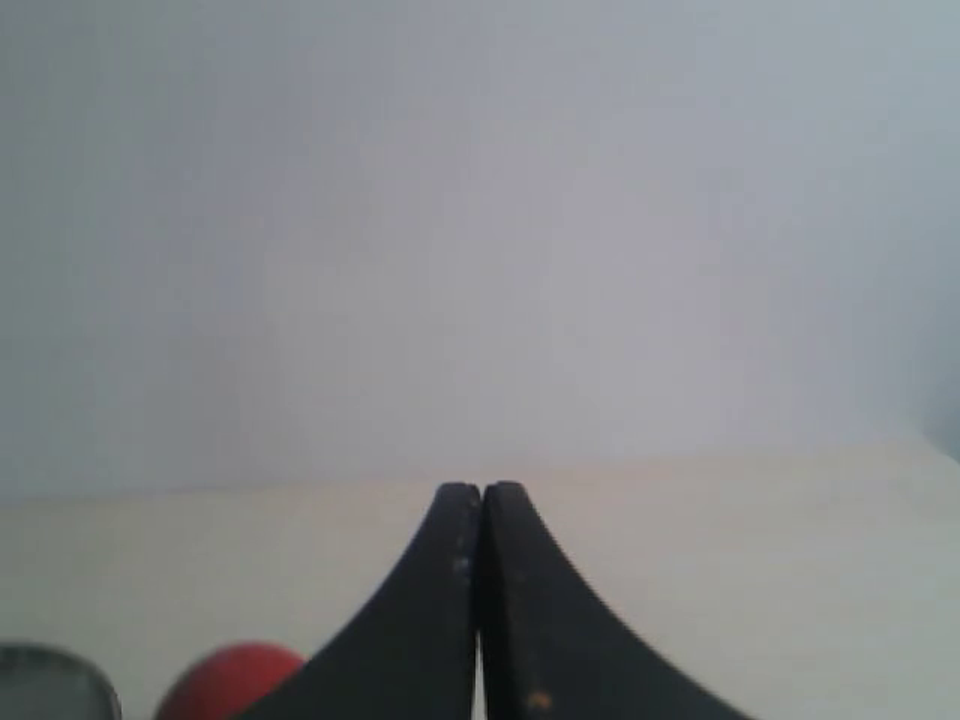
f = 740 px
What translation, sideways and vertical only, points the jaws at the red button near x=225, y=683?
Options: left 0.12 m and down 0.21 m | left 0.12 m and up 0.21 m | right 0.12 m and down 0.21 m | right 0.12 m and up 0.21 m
left 0.12 m and down 0.21 m
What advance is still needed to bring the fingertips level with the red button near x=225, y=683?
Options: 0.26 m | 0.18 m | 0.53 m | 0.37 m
0.18 m
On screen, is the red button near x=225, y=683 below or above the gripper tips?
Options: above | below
below
